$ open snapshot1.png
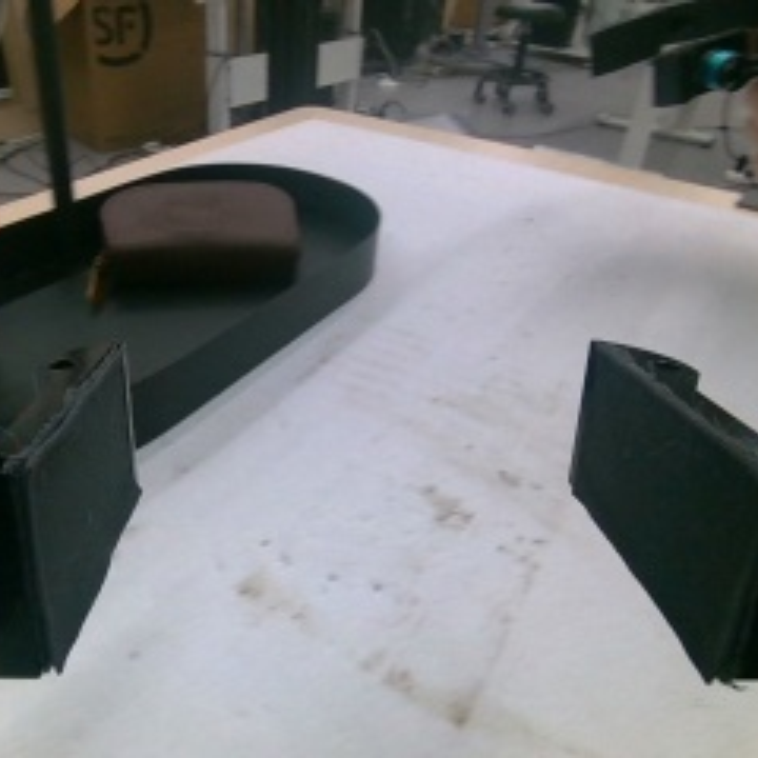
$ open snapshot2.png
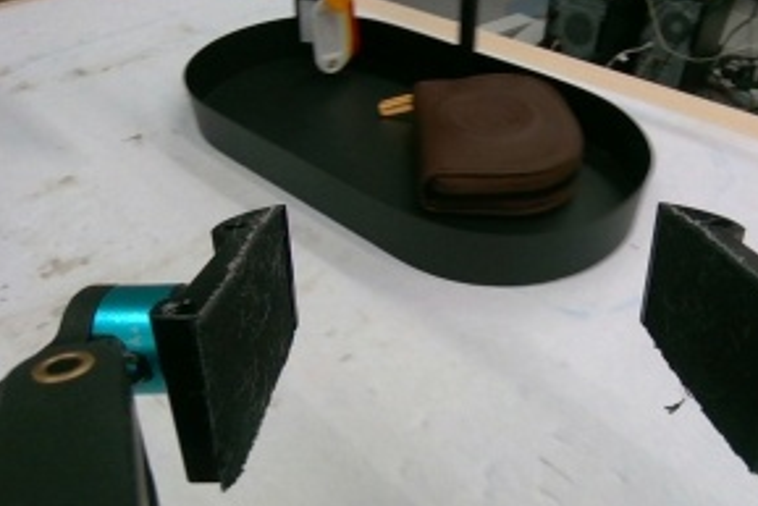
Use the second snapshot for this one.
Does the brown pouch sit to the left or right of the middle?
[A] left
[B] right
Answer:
B
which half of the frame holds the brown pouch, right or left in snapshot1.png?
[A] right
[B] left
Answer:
B
